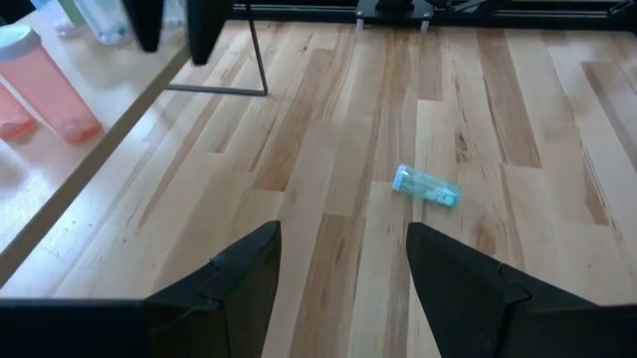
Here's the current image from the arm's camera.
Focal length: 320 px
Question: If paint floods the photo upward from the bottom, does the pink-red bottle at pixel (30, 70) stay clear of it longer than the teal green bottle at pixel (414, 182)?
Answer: Yes

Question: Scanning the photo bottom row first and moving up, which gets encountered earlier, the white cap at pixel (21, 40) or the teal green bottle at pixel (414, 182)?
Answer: The teal green bottle

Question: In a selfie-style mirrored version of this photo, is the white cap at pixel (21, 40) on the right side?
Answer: Yes

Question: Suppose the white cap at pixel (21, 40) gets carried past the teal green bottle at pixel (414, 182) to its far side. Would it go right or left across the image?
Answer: Right

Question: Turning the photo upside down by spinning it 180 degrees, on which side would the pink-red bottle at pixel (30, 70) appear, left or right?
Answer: Right

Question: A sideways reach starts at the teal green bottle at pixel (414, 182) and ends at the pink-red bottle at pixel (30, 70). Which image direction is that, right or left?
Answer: Left

